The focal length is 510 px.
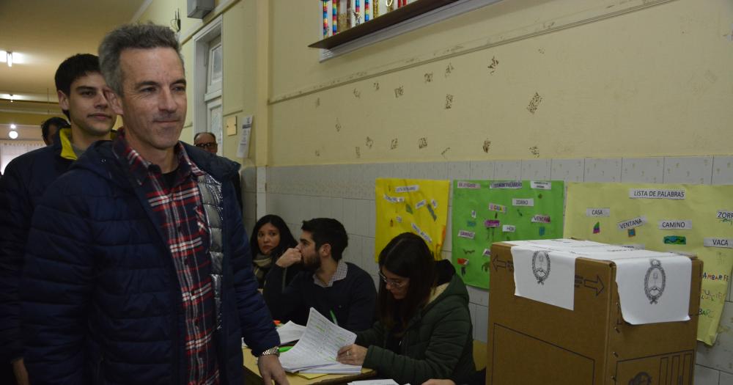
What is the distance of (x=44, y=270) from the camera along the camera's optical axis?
3.53 feet

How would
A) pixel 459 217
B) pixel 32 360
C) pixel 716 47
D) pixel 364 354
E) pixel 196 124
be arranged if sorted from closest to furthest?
pixel 32 360 < pixel 716 47 < pixel 364 354 < pixel 459 217 < pixel 196 124

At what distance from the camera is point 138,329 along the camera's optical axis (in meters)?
1.13

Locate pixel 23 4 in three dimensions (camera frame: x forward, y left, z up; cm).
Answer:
(644, 433, 237)

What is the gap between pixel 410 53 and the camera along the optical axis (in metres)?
2.80

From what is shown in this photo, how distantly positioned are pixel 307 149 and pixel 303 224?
38.6 inches

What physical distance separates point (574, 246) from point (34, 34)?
8.88 m

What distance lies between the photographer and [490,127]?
2.33m

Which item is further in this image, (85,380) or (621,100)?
(621,100)

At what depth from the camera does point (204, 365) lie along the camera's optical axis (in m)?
1.25

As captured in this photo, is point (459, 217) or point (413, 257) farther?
point (459, 217)

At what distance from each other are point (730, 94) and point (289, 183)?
117 inches

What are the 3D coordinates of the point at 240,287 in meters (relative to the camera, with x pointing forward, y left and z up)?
(1.41, 0.35, -0.26)

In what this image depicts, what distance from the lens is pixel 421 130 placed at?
2.74 metres

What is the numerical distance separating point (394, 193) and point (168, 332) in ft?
6.08

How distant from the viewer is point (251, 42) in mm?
4281

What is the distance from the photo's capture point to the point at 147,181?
3.95 feet

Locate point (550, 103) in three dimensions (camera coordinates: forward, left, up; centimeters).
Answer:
(207, -75, 36)

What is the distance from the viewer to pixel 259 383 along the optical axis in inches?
76.8

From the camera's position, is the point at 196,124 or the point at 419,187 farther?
the point at 196,124

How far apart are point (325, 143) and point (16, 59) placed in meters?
8.52

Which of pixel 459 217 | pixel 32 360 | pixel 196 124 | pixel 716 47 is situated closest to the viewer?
pixel 32 360

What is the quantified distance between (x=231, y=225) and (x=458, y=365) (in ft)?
3.79
